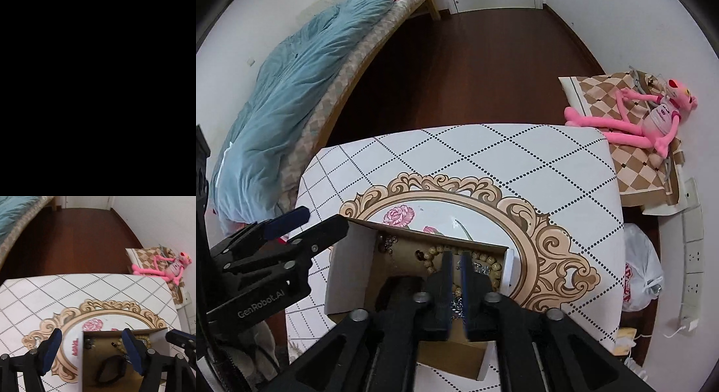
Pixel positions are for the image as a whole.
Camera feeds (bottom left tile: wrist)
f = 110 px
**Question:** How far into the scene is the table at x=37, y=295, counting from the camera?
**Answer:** 233 millimeters.

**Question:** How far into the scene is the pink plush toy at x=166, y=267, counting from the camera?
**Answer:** 679 millimeters.

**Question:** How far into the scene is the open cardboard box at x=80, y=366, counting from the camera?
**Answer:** 128 millimeters.

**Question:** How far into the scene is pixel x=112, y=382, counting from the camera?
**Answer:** 163 millimeters.

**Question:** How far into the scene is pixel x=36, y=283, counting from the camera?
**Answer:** 248 millimeters.

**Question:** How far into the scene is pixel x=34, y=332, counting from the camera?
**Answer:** 195 millimeters.

